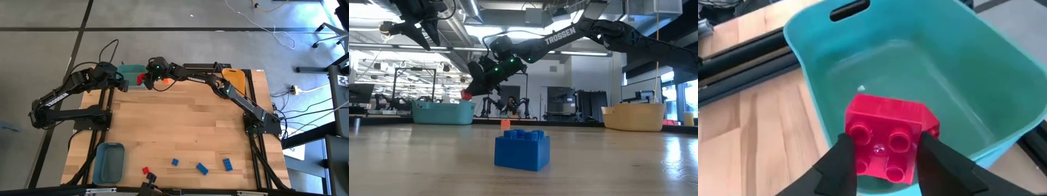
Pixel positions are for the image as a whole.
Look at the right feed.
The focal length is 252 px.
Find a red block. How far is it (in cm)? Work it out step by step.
Location: (886, 143)
Edges: (883, 178), (895, 99)
Size in pixels = √((895 - 883)² + (178 - 99)²) = 80 px
Physical size ≈ 3.7 cm
Distance = focal length × physical size / size in pixels = 252 × 3.7 / 80 = 11.7 cm
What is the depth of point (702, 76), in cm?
33.6
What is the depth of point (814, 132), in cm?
25.3
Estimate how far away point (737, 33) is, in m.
0.402
